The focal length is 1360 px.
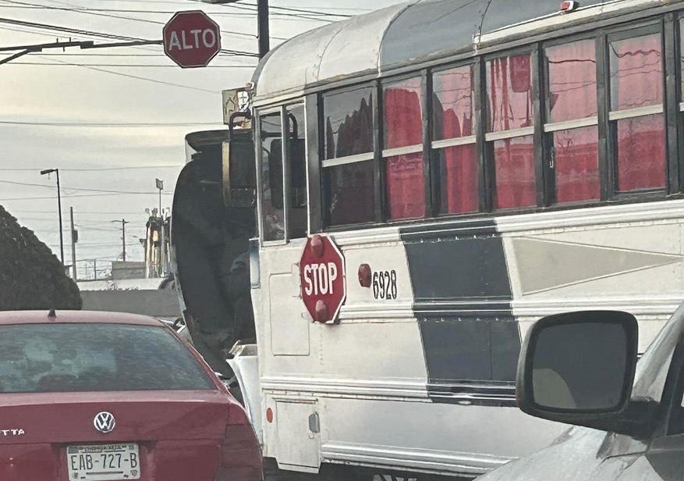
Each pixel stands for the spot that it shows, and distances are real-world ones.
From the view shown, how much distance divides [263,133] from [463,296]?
2.39 m

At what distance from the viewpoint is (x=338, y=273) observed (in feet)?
27.1

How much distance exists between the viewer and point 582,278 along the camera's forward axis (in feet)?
21.9

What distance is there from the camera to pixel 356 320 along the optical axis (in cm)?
810

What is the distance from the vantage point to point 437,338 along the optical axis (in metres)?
7.50

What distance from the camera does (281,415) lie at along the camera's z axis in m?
8.88

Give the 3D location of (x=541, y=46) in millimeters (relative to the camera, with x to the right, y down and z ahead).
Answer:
(1016, -986, 6906)

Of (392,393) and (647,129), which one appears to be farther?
(392,393)

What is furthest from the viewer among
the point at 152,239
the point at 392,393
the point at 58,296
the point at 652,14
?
the point at 152,239

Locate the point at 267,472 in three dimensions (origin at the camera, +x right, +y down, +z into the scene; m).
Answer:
(-0.50, 1.55, 9.08)

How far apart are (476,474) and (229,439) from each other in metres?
1.76

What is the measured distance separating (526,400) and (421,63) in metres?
5.03

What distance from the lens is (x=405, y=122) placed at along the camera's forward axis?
7.73m

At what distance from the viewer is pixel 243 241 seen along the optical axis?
12688 mm

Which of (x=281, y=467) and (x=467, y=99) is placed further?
(x=281, y=467)

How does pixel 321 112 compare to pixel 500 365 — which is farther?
pixel 321 112

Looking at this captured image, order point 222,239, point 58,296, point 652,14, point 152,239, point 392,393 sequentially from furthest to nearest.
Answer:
point 152,239, point 58,296, point 222,239, point 392,393, point 652,14

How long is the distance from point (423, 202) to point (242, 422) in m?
1.98

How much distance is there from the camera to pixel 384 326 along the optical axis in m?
7.88

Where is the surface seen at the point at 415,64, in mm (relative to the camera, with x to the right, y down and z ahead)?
(414, -993, 7664)

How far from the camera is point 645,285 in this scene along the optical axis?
632 cm

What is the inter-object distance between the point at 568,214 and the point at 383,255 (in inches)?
58.4

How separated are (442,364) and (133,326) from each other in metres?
1.77
